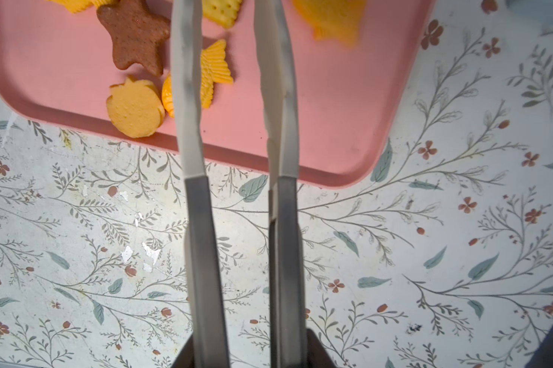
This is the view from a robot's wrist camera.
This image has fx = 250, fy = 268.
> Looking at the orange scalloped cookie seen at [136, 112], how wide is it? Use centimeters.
4.1
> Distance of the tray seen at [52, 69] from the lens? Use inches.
7.8
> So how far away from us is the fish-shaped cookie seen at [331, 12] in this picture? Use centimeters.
17.1
